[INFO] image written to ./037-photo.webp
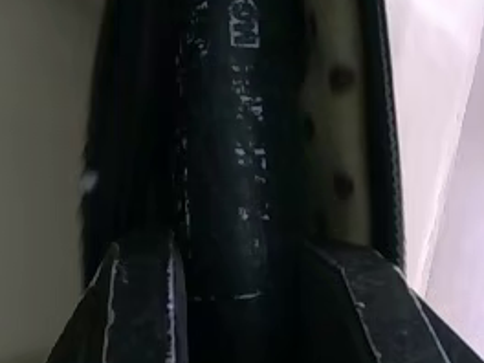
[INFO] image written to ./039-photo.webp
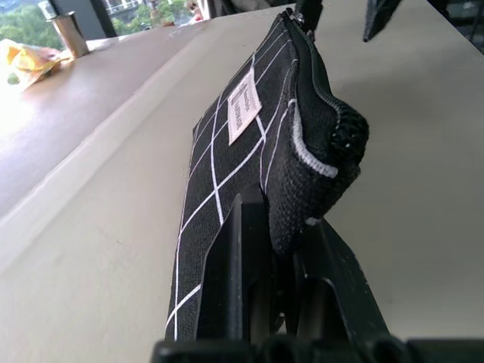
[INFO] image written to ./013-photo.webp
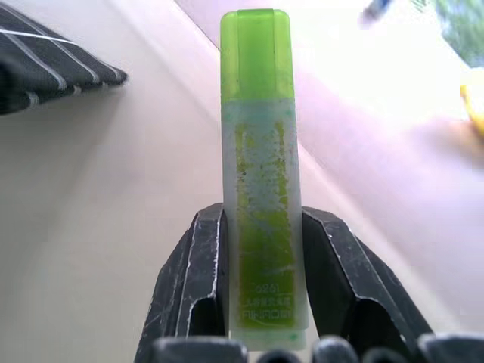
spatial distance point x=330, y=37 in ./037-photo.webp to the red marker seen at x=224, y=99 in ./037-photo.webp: 2 cm
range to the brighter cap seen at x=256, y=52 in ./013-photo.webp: 9 cm
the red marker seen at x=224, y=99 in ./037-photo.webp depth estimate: 10 cm
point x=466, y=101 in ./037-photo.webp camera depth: 28 cm
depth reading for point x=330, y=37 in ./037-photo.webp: 11 cm
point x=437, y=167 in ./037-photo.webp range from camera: 26 cm
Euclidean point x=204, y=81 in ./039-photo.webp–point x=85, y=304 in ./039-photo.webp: 26 cm
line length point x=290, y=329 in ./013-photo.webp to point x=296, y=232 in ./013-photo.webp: 3 cm
